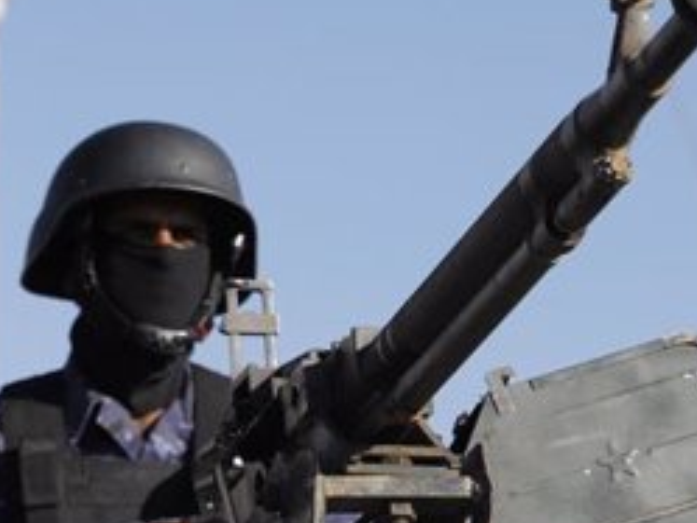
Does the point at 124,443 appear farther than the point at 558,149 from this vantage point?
Yes

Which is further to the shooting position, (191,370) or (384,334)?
(191,370)

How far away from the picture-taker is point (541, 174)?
5.26m

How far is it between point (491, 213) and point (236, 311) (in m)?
0.89

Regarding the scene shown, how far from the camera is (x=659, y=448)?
5.40 metres

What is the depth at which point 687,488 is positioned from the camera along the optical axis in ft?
17.7

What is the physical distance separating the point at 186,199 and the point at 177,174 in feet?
0.29

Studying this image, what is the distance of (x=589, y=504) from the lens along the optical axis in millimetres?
5359

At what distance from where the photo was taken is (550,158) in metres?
5.24

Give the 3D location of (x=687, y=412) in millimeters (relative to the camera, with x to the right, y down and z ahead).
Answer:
(406, 181, 5423)

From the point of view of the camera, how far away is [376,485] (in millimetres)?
5442

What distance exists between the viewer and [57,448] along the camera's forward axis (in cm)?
642

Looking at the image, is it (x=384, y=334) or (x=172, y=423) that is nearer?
(x=384, y=334)

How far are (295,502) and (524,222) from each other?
1.43 feet

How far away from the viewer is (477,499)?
539 cm

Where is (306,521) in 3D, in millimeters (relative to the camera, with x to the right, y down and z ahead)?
(-50, 308, 5354)

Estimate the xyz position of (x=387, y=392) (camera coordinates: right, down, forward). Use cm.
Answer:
(5, 16, 559)

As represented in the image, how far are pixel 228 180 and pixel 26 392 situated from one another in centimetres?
44

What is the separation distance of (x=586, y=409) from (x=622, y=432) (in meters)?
0.05

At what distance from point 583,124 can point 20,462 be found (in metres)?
1.50

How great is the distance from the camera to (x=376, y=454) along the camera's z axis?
5567 millimetres
